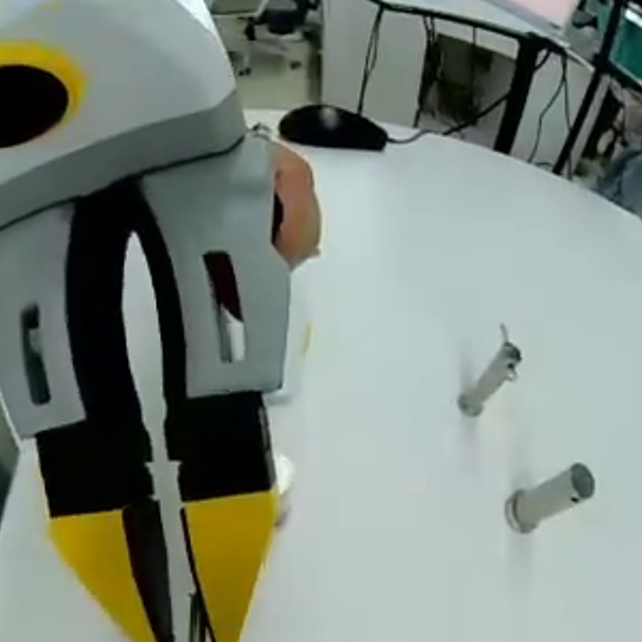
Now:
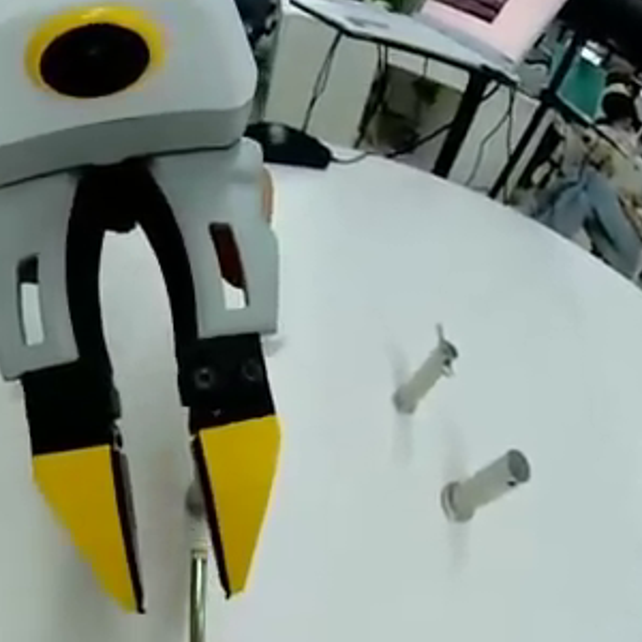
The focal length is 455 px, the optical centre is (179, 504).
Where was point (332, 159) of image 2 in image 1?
[388, 140]
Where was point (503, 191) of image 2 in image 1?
[569, 164]
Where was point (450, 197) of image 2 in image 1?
[511, 177]
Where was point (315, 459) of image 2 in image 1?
[375, 464]
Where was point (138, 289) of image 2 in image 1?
hidden
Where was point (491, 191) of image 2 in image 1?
[555, 166]
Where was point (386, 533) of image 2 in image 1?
[444, 543]
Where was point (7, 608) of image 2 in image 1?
[71, 608]
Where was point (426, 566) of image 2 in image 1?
[483, 577]
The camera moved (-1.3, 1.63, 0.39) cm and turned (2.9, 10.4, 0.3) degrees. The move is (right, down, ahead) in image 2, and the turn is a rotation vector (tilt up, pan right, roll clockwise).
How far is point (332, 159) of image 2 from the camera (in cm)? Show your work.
Match in image 1: (388, 140)
Lens distortion: too large to triangulate
Depth by eye: about 37.3 cm
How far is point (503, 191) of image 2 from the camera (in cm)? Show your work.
Match in image 1: (569, 164)
Lens distortion: too large to triangulate
Depth by eye: about 113.7 cm
